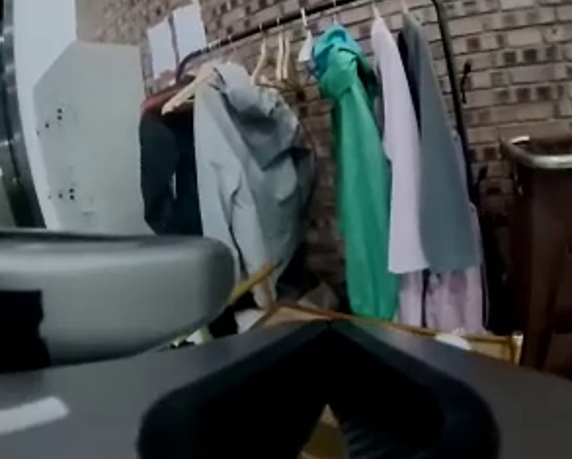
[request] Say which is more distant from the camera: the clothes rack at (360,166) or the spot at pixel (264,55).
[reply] spot at pixel (264,55)
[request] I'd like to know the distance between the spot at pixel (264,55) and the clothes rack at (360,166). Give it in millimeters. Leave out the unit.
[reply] 482
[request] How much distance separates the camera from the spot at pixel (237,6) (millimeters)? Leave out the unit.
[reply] 1070
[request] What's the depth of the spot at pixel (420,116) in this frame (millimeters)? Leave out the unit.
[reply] 518
